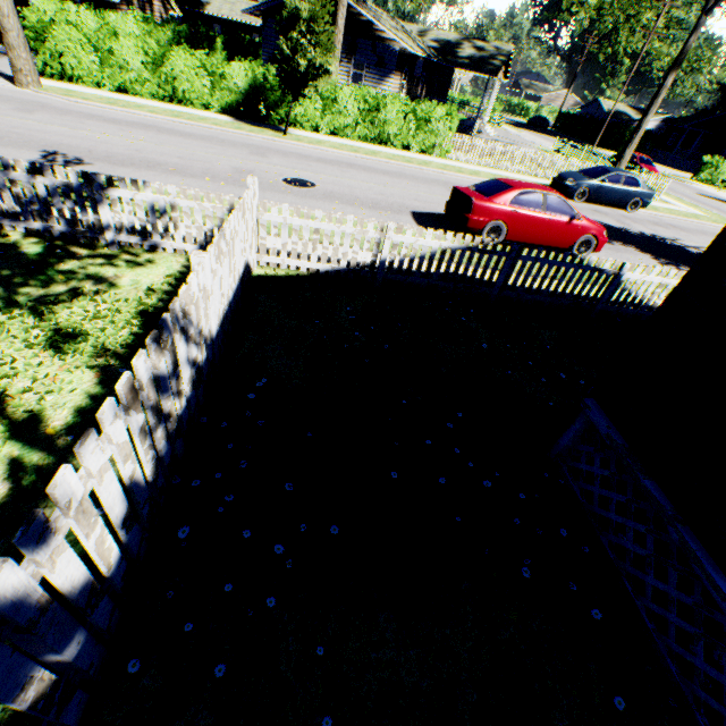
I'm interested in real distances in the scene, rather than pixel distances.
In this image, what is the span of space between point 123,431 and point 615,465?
14.9 feet

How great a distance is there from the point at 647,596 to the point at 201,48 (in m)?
36.3

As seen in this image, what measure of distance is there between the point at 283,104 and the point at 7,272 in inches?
697

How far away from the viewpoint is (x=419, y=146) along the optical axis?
2003 centimetres

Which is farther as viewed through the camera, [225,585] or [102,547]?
[225,585]

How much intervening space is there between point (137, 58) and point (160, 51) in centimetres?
116

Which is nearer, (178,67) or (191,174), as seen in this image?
(191,174)

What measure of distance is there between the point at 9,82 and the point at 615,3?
4227 inches

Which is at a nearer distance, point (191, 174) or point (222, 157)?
point (191, 174)

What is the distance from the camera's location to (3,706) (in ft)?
7.54

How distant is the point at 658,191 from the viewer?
23.0 m

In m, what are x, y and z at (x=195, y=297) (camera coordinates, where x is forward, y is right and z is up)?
(3.63, -1.67, 0.65)

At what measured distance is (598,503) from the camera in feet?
13.2

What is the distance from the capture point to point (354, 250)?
278 inches

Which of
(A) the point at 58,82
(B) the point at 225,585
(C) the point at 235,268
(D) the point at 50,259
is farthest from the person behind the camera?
(A) the point at 58,82

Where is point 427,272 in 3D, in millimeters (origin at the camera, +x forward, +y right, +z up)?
(7445, 1315, 1850)

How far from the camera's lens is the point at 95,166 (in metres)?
9.92

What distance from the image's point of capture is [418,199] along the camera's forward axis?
13.3 metres

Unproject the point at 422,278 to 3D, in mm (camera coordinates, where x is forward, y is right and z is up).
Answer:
(7512, 1232, 1749)

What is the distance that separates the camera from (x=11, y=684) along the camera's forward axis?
163 centimetres

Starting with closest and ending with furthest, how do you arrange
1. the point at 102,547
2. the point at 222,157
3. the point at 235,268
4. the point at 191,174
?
the point at 102,547 < the point at 235,268 < the point at 191,174 < the point at 222,157

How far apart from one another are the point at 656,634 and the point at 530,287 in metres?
6.17

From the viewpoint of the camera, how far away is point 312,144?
1680cm
